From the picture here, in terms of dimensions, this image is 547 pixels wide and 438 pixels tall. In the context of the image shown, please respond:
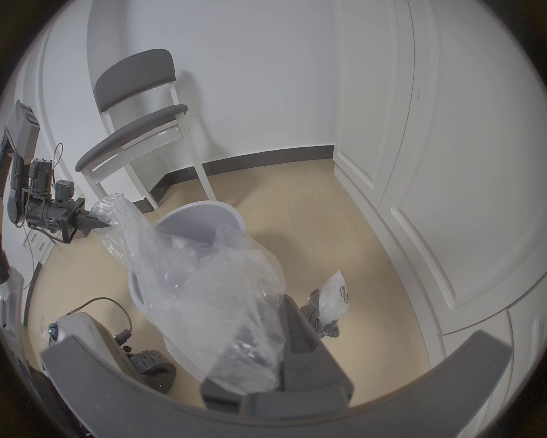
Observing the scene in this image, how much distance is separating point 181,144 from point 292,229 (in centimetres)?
84.4

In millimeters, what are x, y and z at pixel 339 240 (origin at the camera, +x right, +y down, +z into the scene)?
(222, 70, 462)

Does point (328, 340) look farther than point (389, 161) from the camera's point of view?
No

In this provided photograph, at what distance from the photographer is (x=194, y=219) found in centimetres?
30.4

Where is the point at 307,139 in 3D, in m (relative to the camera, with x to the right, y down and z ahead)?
(0.205, -0.478, 0.802)

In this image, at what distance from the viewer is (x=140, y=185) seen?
0.616m

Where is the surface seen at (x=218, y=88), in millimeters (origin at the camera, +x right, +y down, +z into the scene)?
(-281, -669, 569)

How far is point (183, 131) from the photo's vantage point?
34.4 centimetres

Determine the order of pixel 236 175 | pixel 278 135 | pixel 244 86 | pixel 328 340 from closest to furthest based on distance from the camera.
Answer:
pixel 328 340 < pixel 244 86 < pixel 278 135 < pixel 236 175

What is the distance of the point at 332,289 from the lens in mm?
285

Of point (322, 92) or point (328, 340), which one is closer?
point (328, 340)

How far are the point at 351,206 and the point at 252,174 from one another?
22.39 inches

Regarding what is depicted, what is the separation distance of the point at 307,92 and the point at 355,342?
1.021m

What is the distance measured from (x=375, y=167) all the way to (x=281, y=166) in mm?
585

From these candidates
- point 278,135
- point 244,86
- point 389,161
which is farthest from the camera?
point 278,135

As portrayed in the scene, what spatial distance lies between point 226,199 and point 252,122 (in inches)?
17.78

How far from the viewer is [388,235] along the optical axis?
0.379 meters

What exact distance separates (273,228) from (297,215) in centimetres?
11.2

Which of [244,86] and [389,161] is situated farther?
[244,86]

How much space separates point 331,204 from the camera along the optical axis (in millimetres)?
589

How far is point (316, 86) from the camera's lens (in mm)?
591

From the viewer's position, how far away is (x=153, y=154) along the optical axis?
0.727 m

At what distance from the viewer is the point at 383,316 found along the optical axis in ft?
0.903
